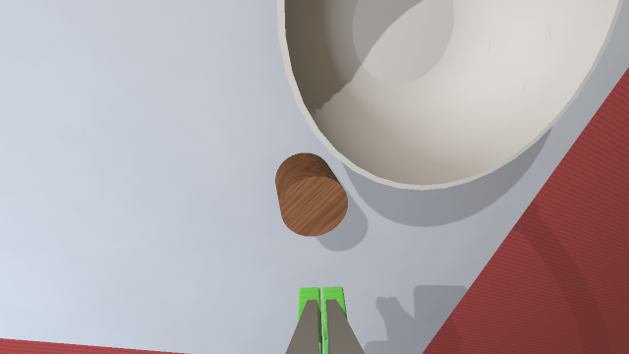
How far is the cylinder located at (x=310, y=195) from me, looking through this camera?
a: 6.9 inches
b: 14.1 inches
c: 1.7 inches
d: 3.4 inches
a
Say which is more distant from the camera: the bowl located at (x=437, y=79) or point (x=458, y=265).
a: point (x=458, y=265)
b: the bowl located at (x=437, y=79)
a
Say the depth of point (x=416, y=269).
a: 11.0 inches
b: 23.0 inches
a
